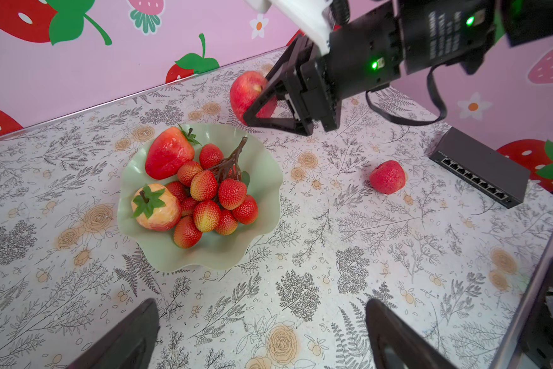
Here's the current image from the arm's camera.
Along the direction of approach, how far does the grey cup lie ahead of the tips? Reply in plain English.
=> I don't see the grey cup anywhere in the frame.
Find the fruit bowl. Give the pixel, then the depth in centimetres.
=> (165, 262), 25.8 centimetres
